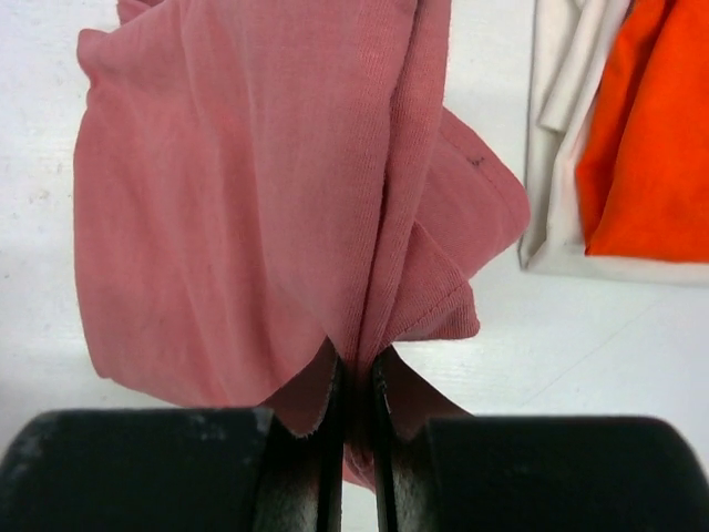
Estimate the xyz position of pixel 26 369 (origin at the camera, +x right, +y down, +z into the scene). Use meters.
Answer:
(-0.220, 0.063, 0.281)

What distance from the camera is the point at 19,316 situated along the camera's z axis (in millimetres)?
274

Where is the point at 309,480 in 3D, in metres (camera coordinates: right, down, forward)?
(-0.006, 0.025, 0.052)

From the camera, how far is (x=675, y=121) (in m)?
0.23

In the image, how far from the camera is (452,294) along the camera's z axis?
12.8 centimetres

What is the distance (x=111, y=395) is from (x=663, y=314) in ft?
1.26

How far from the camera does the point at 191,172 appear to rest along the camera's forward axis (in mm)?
197

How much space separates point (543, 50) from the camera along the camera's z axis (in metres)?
0.26

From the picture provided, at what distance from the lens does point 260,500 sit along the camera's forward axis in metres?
0.03

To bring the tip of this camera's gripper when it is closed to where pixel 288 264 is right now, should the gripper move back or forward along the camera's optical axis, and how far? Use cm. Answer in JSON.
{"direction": "back", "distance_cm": 2.8}

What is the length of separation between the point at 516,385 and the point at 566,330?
52mm

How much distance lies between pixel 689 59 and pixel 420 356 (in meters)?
0.23

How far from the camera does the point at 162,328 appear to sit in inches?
9.13

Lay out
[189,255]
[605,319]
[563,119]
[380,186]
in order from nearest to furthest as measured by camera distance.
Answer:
[380,186] < [189,255] < [563,119] < [605,319]

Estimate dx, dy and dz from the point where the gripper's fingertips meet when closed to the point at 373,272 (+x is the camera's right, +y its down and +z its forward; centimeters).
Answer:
(0.4, -1.8, -3.8)

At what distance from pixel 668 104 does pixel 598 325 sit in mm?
147

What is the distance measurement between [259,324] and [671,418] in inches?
12.59

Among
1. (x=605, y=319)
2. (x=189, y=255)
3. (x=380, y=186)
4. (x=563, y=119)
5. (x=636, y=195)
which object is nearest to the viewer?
(x=380, y=186)

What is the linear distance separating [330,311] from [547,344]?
0.780 feet

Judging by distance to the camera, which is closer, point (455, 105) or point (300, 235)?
point (300, 235)

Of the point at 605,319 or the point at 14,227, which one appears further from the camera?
the point at 605,319

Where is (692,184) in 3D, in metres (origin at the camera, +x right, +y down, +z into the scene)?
(0.176, -0.047, 0.230)

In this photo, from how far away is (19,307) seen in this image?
27.3 cm

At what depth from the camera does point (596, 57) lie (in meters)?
0.24

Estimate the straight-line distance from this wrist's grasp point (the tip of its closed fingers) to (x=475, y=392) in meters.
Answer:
0.19

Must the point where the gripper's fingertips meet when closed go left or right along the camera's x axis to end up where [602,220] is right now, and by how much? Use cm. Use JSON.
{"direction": "right", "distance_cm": 13.4}
